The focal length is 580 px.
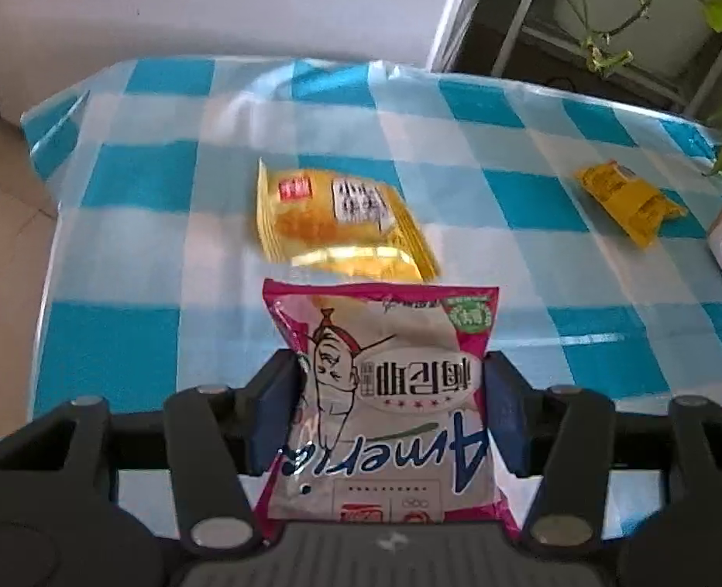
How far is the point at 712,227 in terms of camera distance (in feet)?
1.070

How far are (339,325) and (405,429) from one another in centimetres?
3.2

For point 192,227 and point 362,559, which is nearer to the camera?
point 362,559

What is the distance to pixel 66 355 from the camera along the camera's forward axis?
203 mm

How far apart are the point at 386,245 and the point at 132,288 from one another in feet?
0.365

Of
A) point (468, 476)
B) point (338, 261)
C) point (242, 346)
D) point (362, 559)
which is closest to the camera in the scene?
point (362, 559)

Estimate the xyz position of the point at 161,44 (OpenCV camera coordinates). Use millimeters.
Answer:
(-179, -214, 454)

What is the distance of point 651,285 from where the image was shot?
0.297 m

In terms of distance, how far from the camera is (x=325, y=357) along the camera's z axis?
0.148 m

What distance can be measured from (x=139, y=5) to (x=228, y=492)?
1.585 ft

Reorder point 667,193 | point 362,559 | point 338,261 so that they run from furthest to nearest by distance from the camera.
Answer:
point 667,193 → point 338,261 → point 362,559

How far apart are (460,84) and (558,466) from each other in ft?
1.247

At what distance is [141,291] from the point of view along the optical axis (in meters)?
0.229

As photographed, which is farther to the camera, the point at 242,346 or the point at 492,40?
the point at 492,40

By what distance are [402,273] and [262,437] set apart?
6.23 inches

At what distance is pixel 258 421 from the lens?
4.25 inches

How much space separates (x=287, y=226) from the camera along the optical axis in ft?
0.820

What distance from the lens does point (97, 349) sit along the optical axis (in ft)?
0.683

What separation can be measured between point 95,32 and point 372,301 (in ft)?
1.550

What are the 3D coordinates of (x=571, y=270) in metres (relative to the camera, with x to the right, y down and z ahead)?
(0.111, -0.011, 0.291)

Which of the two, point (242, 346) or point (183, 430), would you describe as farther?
point (242, 346)

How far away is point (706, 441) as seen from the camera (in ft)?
0.252

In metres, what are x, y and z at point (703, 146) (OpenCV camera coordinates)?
(0.313, -0.128, 0.449)
